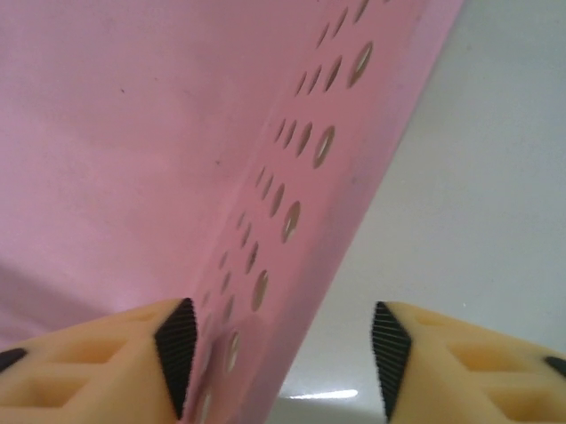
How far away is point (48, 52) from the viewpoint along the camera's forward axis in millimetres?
112

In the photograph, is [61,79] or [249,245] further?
[61,79]

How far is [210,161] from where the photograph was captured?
128mm

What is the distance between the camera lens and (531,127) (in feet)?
0.445

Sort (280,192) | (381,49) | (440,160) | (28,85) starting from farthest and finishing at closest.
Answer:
1. (440,160)
2. (28,85)
3. (280,192)
4. (381,49)

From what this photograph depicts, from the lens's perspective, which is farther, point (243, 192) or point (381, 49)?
point (243, 192)

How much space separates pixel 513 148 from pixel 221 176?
0.116 meters

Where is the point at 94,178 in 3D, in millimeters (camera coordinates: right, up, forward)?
(-68, 12, 124)

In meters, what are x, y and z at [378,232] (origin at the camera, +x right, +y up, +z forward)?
(0.039, -0.008, 0.141)

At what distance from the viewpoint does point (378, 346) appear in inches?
3.58

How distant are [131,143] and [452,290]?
0.143 meters

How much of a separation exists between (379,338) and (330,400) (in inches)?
3.47

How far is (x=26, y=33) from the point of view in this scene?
110mm

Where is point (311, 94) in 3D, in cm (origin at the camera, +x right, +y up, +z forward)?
(0.7, 3.0, 8.9)

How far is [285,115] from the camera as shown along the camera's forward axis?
109mm

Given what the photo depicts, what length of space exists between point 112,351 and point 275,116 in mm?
86

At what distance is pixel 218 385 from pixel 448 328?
0.051 m

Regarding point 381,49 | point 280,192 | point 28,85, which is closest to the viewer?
point 381,49

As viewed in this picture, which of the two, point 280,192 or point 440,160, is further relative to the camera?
point 440,160

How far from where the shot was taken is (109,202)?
0.127 m

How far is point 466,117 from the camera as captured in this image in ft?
0.437

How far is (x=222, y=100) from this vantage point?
0.404 feet
